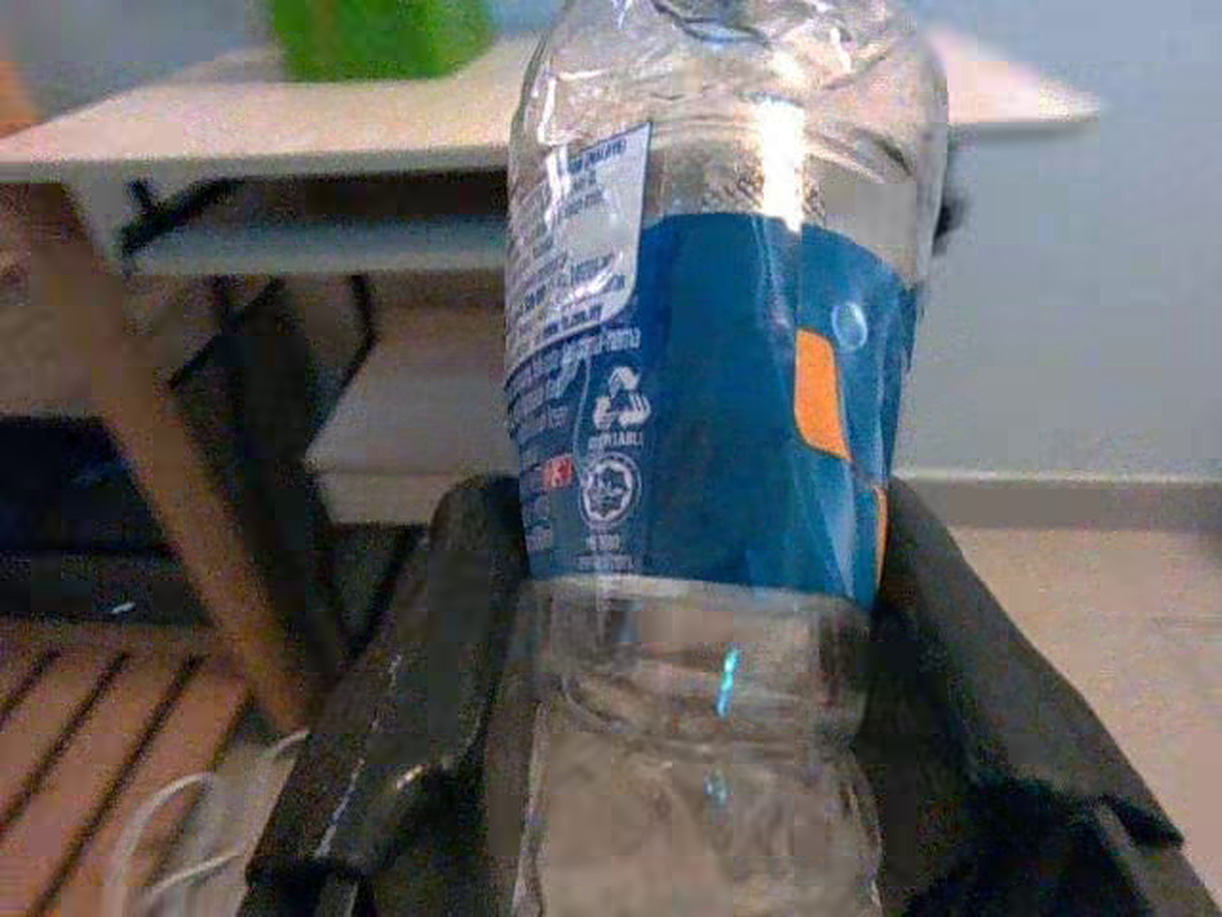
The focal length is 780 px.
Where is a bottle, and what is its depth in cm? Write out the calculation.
Location: (728, 163)
Opposite edges: (520, 458), (890, 458)
Span in pixels = 890 - 520 = 370 px
Actual span: about 3.5 cm
Distance = focal length * actual span / span in pixels = 780 * 3.5 / 370 = 7.4 cm
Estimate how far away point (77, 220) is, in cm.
54.0
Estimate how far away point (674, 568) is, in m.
0.066
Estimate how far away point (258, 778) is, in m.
0.883
